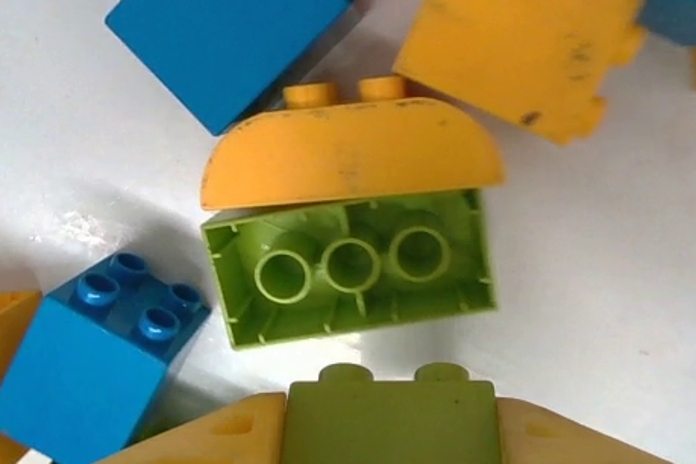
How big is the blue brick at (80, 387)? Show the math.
True size ≈ 4.9 cm
Edge pixels: (44, 452), (147, 268)
Size in pixels = √((147 − 44)² + (452 − 268)²) = 211 px
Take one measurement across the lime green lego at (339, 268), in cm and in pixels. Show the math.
True size ≈ 6.2 cm
Edge pixels: (219, 284), (485, 249)
Size in pixels = √((485 − 219)² + (284 − 249)²) = 268 px
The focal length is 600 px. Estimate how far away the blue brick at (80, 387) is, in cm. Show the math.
Depth = focal length × true size ÷ size in pixels = 600 × 4.9 ÷ 211 = 13.9 cm
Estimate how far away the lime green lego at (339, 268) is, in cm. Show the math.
Depth = focal length × true size ÷ size in pixels = 600 × 6.2 ÷ 268 = 13.9 cm
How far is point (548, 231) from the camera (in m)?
0.155
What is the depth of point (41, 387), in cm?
13.6
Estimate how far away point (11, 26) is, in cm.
14.8
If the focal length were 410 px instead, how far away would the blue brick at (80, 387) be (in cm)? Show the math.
Depth = focal length × true size ÷ size in pixels = 410 × 4.9 ÷ 211 = 9.5 cm
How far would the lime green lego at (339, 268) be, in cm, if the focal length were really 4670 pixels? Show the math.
Depth = focal length × true size ÷ size in pixels = 4670 × 6.2 ÷ 268 = 108.0 cm
